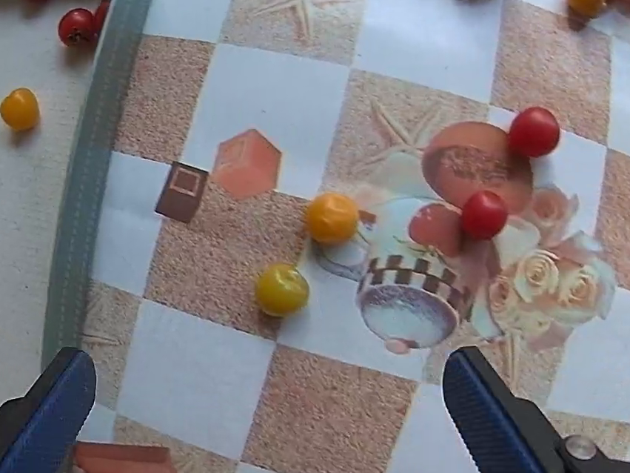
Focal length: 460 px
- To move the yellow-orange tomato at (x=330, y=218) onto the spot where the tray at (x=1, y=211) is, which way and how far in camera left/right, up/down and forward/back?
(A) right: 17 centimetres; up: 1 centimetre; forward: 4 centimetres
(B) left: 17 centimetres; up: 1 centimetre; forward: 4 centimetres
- B
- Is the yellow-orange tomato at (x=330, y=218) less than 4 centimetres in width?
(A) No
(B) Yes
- B
